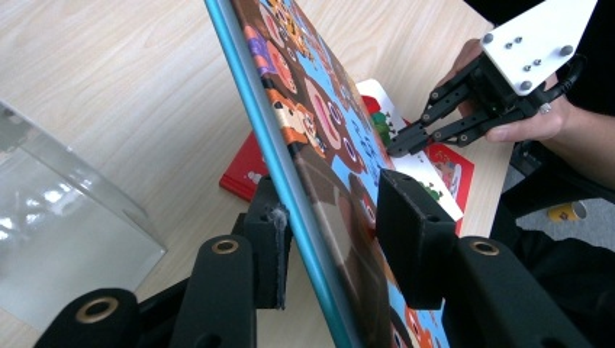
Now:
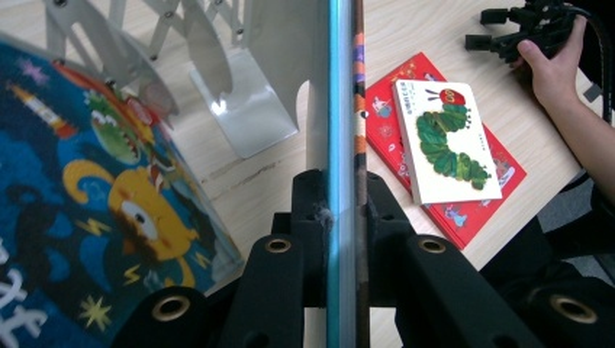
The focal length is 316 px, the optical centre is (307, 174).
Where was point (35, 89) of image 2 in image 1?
out of view
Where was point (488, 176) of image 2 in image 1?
[439, 195]
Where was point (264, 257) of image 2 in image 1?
on the gripper
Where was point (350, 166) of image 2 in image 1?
moved
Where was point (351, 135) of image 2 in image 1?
moved
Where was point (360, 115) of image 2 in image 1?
moved
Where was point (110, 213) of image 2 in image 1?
out of view
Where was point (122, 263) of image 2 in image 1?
out of view
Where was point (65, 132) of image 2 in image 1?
out of view
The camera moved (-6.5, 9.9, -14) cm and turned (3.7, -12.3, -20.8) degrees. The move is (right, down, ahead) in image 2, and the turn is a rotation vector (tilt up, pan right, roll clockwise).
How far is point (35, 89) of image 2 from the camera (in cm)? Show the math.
In image 1: out of view, so can't triangulate
Depth by eye ~ 21.2 cm
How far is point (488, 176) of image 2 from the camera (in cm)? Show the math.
In image 1: (439, 195)
Lens distortion: small
Corrected for the turn = (439, 195) rotated by (-3.7, 12.3, 20.8) degrees = (506, 284)
Shift in y = 284 - 176 = 108 px
Pixels from centre = 284 - 174 = 110 px
Depth = (focal length * move down - pixels from centre * move ahead) / shift = (316 * 9.9 - 110 * (-14)) / 108 = (3128.4 - (-1540)) / 108 = 4668.4 / 108 = 43.2 cm
